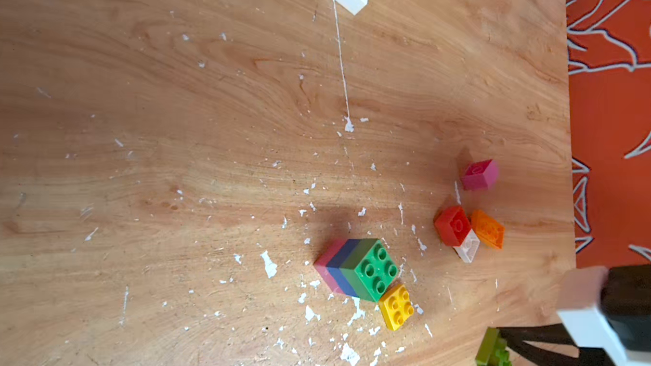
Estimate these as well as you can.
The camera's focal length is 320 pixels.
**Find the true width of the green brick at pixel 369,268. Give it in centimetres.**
roughly 3.6 centimetres

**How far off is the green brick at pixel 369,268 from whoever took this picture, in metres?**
Looks like 0.234 metres.

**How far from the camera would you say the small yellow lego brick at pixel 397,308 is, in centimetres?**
The camera is 31.2 centimetres from the small yellow lego brick at pixel 397,308.

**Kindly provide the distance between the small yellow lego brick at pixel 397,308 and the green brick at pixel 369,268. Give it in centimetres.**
They're about 9.7 centimetres apart.

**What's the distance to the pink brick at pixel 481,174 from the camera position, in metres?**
That's 0.381 metres.

